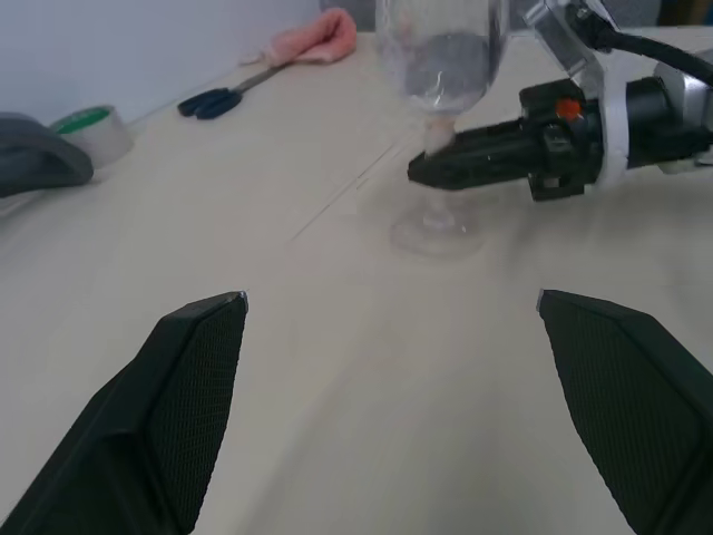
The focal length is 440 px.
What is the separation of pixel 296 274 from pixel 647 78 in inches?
9.41

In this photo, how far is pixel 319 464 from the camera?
0.202 metres

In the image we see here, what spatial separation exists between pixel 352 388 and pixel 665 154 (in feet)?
0.699

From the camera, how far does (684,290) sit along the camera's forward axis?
0.238 metres

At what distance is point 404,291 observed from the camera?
0.277 metres

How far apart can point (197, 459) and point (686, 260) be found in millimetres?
285

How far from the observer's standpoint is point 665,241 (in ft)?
0.873

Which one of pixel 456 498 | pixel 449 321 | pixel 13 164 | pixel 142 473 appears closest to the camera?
pixel 142 473

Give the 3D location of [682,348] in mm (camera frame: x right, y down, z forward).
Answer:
(51, 12, 69)

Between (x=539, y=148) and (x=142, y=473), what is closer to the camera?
(x=142, y=473)

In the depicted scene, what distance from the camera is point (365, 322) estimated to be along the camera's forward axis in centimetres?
26.3

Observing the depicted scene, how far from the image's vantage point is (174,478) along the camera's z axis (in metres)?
0.065

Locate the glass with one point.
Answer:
[445, 68]

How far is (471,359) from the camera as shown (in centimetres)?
23.0

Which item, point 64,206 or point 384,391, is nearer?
point 384,391

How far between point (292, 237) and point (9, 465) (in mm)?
218

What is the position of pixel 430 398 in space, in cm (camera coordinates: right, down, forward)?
(3.5, 6.2, 21.7)

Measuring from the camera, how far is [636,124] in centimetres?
23.3
